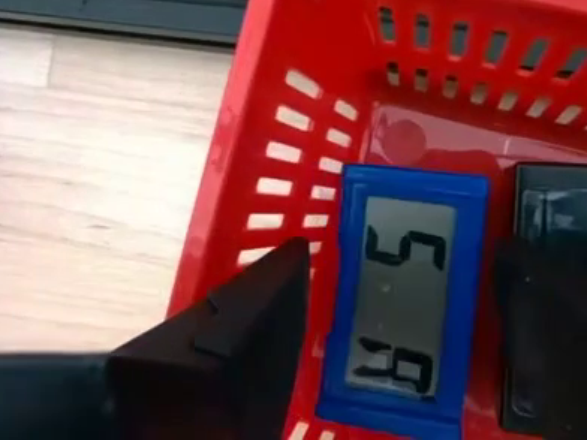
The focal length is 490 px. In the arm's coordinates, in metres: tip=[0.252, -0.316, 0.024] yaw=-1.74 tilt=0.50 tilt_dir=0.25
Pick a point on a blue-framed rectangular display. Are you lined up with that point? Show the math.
Blue-framed rectangular display: at (403, 301)
Spot straight below the gripper: (399, 254)
Offset right in the picture ≈ 0.002 m
Offset up in the picture ≈ -0.009 m
Picture right, in the arm's axes = (cos(yaw), sin(yaw)) = (cos(-1.74), sin(-1.74)) = (-0.168, -0.986)
Picture up, in the arm's axes = (-sin(yaw), cos(yaw)) = (0.986, -0.168)
Move = offset right * picture right + offset up * picture up = 0.002 * (-0.168, -0.986) + (-0.009) * (0.986, -0.168) = (-0.009, 0.000) m
New position = tip + move = (0.252, -0.316) + (-0.009, 0.000) = (0.243, -0.316) m
Distance to move = sqrt((-0.009)^2 + 0.000^2) = 0.009 m
Lined up (within 0.02 m)? 0.009 < 0.02, so yes
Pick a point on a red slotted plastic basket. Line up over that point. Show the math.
Red slotted plastic basket: at (322, 126)
Spot straight below the gripper: (399, 254)
Offset right in the picture ≈ -0.018 m
Offset up in the picture ≈ 0.030 m
Picture right, in the arm's axes = (cos(yaw), sin(yaw)) = (cos(-1.74), sin(-1.74)) = (-0.168, -0.986)
Picture up, in the arm's axes = (-sin(yaw), cos(yaw)) = (0.986, -0.168)
Move = offset right * picture right + offset up * picture up = -0.018 * (-0.168, -0.986) + 0.030 * (0.986, -0.168) = (0.033, 0.013) m
New position = tip + move = (0.252, -0.316) + (0.033, 0.013) = (0.285, -0.303) m
Distance to move = sqrt(0.033^2 + 0.013^2) = 0.035 m
Lined up to begin with (within 0.02 m)? 0.035 >= 0.02, so no
